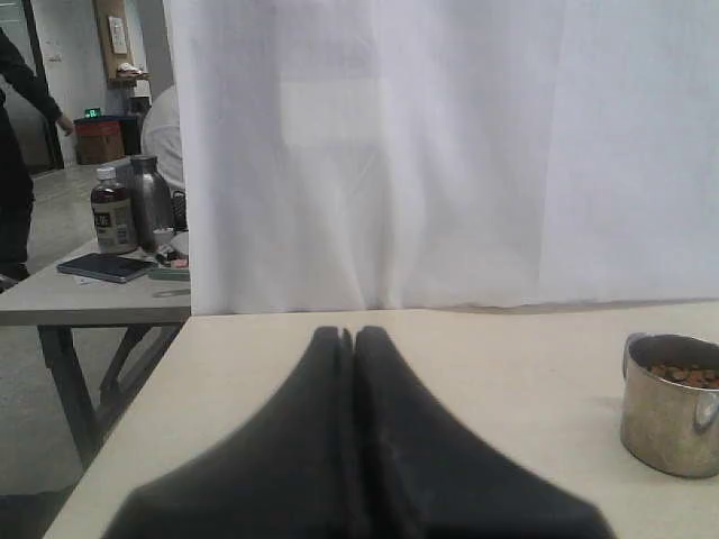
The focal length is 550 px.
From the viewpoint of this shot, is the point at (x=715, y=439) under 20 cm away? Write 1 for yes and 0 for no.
0
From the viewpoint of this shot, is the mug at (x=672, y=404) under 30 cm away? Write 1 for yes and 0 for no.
0
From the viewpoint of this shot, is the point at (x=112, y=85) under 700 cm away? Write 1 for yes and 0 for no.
1
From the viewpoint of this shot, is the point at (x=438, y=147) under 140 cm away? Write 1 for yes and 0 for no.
1
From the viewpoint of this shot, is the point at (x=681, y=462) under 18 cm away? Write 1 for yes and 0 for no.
0
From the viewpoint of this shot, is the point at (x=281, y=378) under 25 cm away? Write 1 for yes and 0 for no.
0
